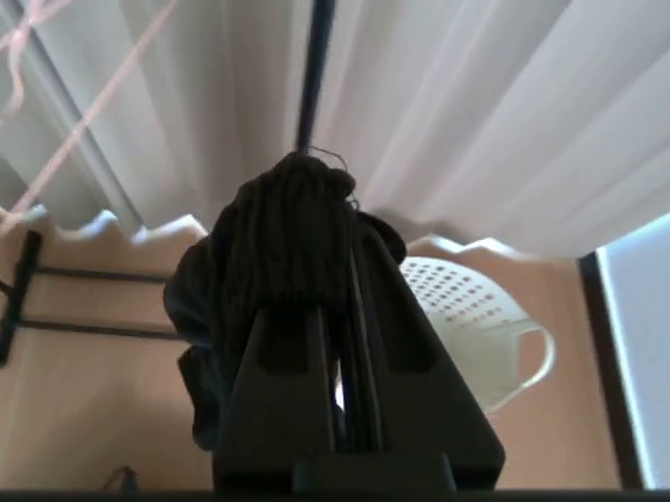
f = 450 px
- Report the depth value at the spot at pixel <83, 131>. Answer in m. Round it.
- 0.88m
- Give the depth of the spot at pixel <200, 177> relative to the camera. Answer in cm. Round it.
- 109cm
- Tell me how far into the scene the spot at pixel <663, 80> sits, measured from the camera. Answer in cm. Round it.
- 81cm
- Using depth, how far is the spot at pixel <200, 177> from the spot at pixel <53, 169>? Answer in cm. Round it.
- 36cm
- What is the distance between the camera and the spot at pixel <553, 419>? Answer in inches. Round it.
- 54in
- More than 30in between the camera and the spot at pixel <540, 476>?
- Yes
